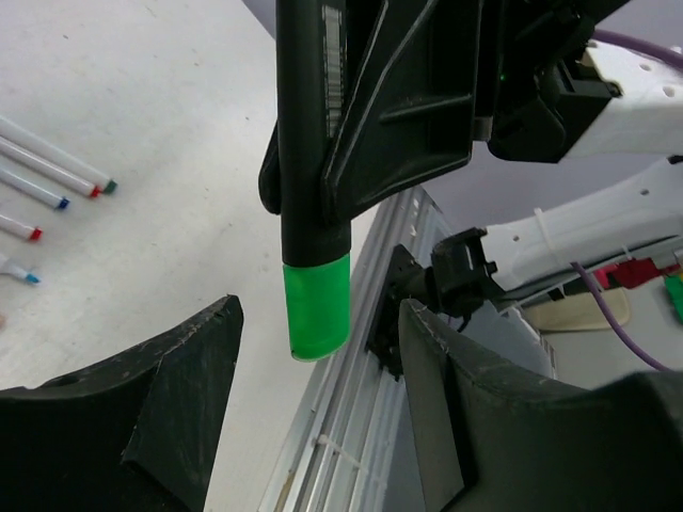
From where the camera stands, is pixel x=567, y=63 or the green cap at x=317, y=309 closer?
The green cap at x=317, y=309
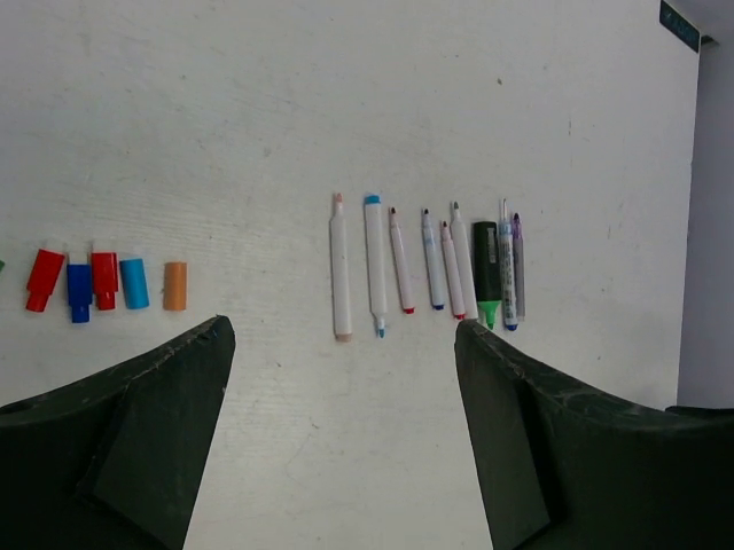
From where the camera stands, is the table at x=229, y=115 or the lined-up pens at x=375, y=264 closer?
The table
